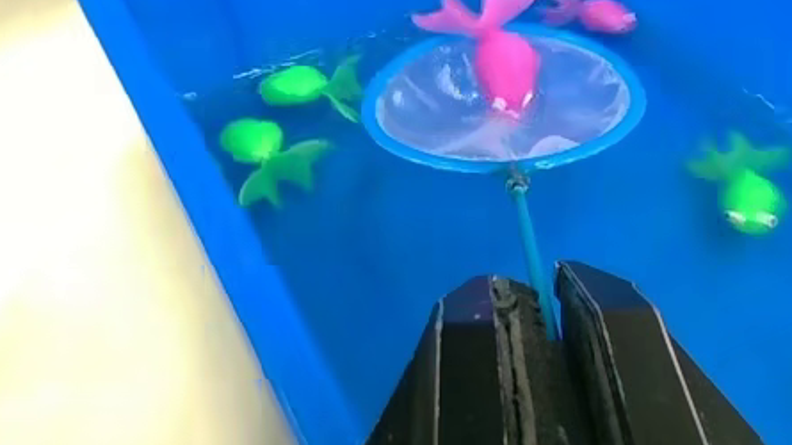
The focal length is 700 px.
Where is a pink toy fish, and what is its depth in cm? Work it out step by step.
Location: (602, 15)
Edge pixels: (554, 1), (630, 12)
Apparent size = √((630 - 554)² + (12 - 1)²) = 77 px
Actual size ≈ 3.2 cm
Distance from the camera = focal length × actual size / apparent size = 700 × 3.2 / 77 = 29.1 cm
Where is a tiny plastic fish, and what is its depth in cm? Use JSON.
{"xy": [751, 202], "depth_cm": 21.6}
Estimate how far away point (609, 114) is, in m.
0.18
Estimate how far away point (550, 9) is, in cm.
28.3
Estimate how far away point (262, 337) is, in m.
0.13
